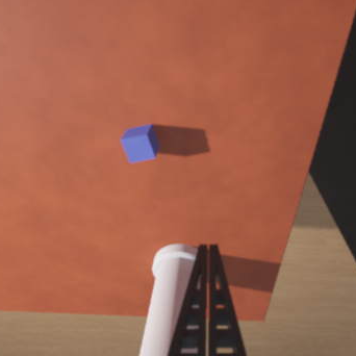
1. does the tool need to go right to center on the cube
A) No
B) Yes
A
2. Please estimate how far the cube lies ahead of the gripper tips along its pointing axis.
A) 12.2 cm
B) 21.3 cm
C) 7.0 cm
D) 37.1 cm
B
